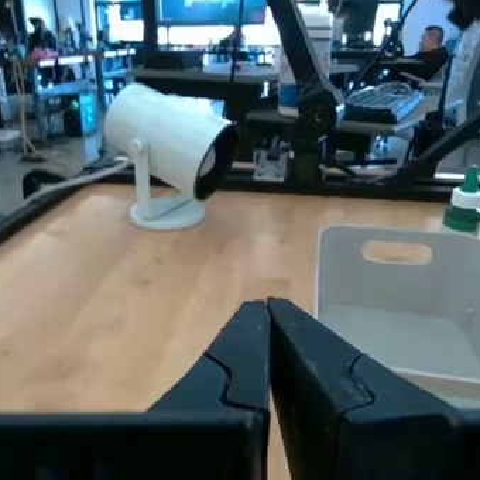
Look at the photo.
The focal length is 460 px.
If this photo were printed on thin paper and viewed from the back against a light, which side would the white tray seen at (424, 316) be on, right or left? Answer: left
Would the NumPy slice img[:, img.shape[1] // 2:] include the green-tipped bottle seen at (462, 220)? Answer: yes
